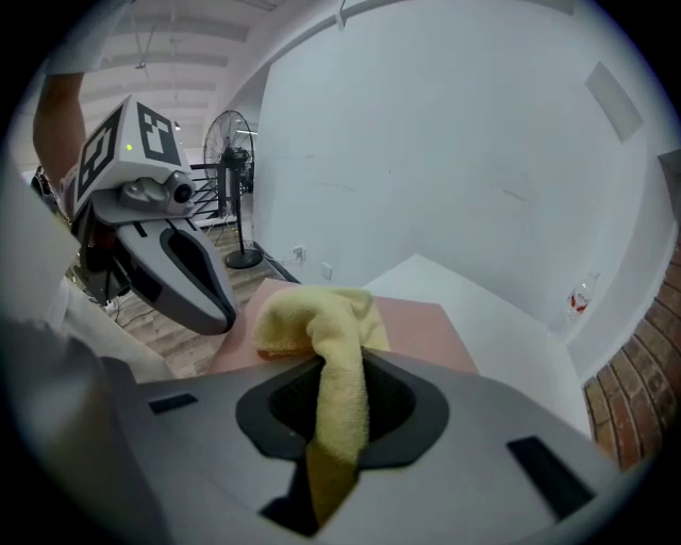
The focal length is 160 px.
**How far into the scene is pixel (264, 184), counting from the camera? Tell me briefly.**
4.5 ft.

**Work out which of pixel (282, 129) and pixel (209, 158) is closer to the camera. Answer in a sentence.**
It's pixel (282, 129).

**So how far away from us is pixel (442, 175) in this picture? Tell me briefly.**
Roughly 1.6 ft from the viewpoint.

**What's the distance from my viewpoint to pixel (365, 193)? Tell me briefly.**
Depth: 2.4 ft.

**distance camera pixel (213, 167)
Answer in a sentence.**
It's about 6.4 ft away.

